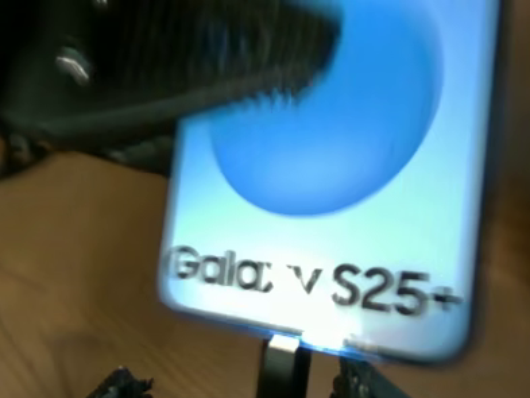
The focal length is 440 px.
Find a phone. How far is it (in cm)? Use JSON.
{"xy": [321, 248], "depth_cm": 9.6}
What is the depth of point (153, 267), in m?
0.435
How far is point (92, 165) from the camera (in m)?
0.566
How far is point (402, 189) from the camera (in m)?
0.089
